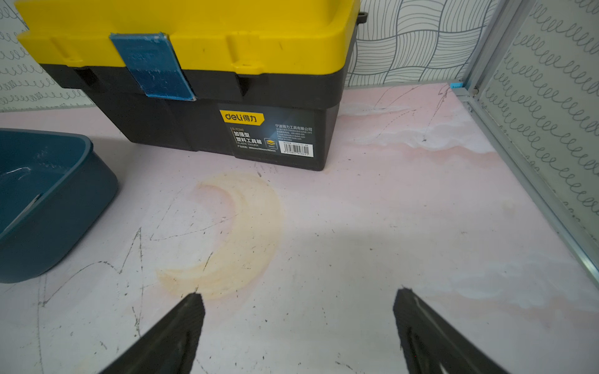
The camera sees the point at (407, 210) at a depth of 9.1 inches.
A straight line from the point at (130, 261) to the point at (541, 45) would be 22.7 inches long.
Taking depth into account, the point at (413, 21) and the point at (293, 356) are 17.7 inches apart.
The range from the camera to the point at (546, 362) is 5.9 inches.
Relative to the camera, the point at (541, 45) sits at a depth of 11.2 inches.
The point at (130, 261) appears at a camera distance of 9.0 inches.
